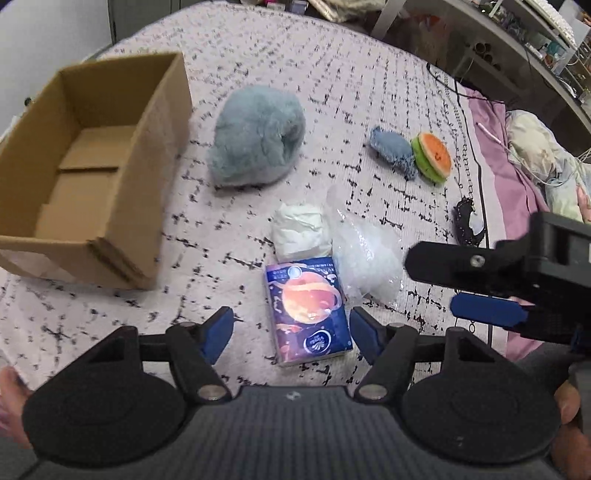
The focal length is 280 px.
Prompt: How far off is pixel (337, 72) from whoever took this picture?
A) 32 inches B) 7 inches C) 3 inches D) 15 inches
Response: D

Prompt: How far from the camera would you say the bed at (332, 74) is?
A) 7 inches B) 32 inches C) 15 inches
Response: C

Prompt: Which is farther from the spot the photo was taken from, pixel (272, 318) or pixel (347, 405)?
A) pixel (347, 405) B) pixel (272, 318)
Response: B

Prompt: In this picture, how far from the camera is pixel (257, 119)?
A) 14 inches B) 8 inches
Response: B

